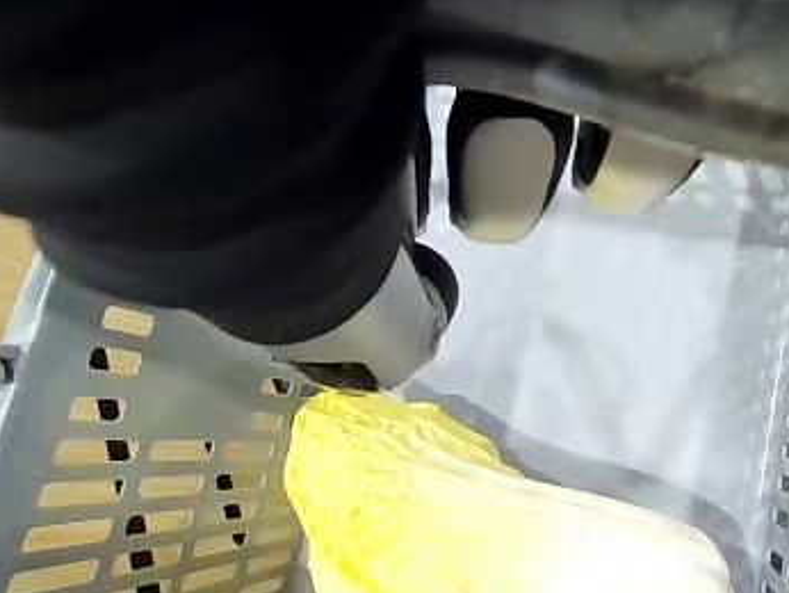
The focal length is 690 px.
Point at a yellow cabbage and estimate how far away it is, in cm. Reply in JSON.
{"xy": [511, 566], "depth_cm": 30.6}
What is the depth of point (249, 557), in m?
0.34
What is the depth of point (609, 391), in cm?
34.3
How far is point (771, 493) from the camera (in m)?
0.30
